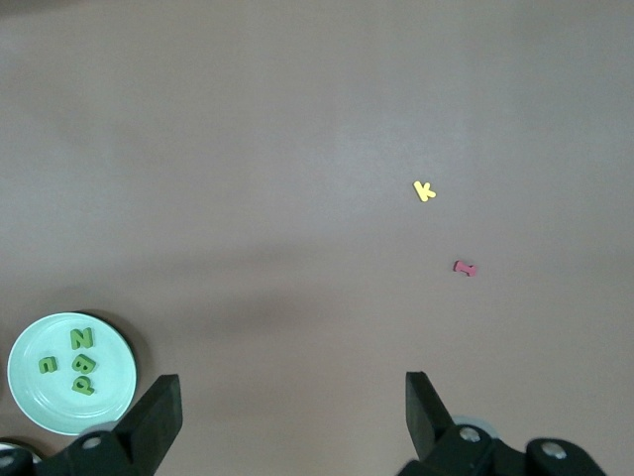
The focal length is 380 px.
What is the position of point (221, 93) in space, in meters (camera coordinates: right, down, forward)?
(-0.147, -0.219, 0.574)

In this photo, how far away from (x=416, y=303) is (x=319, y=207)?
0.705ft

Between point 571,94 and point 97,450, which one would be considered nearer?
point 97,450

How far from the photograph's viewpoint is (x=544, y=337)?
609 mm

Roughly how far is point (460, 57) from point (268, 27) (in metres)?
0.29

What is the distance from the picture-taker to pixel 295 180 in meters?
0.59

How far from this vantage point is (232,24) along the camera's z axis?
56.4cm

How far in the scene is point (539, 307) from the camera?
0.60 meters

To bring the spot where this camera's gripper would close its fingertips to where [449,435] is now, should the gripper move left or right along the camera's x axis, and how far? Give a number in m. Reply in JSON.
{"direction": "right", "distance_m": 0.047}

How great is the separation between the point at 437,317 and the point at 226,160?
410mm

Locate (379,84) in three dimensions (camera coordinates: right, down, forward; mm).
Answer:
(91, -231, 571)

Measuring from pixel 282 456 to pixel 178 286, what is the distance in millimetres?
329

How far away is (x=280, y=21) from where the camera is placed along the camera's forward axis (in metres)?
0.56

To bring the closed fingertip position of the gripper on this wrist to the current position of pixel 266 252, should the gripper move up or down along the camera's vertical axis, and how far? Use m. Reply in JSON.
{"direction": "up", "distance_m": 0.040}

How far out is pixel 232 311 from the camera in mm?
607

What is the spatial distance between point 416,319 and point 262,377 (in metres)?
0.26

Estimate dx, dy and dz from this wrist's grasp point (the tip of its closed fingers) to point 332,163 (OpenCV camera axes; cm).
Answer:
(3.1, -17.6, 41.9)

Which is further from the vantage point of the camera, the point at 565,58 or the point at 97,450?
the point at 565,58

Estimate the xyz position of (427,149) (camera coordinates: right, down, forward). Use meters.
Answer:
(0.164, -0.137, 0.580)

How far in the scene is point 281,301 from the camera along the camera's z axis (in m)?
0.60

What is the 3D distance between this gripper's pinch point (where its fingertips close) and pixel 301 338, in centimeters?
45.8

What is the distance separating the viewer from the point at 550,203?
588 millimetres

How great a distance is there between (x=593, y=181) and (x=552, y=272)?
0.497ft

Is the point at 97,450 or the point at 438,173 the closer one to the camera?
the point at 97,450

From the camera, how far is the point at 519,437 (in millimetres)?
626
